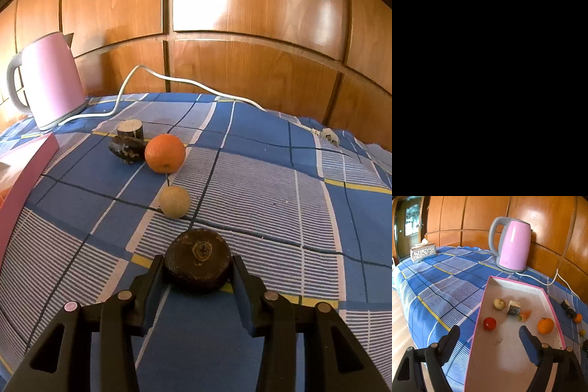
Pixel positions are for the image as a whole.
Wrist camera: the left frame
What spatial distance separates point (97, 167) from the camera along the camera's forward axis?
0.198 meters

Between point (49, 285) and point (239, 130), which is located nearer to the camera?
point (49, 285)

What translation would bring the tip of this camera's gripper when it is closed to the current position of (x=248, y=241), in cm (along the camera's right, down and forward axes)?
(3.8, -1.2, 0.9)

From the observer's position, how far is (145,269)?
11.8cm

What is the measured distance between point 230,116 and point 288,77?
0.609ft

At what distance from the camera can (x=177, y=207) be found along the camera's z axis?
141 mm

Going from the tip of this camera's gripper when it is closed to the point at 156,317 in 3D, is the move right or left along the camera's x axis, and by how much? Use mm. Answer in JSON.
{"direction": "left", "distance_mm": 26}

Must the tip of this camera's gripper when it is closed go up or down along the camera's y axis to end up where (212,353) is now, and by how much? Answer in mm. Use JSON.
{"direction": "down", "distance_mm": 44}

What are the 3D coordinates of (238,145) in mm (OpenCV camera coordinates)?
(55, -66, 231)

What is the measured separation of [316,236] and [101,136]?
305 millimetres

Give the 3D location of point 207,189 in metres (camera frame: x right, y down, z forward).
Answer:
(0.010, -0.006, 0.175)

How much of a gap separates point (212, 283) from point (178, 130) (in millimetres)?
220

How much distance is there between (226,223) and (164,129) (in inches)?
7.05

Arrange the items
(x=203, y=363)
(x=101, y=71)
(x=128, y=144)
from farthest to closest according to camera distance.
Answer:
1. (x=101, y=71)
2. (x=128, y=144)
3. (x=203, y=363)

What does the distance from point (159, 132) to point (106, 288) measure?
21.1cm

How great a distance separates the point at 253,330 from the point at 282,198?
13.8cm

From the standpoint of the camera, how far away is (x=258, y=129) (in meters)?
0.258

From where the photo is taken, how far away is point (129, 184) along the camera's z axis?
0.586ft

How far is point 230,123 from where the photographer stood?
0.902 ft

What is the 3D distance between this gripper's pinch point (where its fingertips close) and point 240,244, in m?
0.034

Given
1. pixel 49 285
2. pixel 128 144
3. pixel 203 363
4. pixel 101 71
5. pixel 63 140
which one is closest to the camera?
pixel 203 363

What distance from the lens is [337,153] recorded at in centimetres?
19.5

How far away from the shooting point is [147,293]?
0.073 m

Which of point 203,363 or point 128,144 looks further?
point 128,144

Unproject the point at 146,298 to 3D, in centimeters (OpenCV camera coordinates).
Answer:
(-2.2, 4.4, 7.0)

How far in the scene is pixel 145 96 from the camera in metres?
0.375

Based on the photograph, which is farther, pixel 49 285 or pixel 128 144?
pixel 128 144
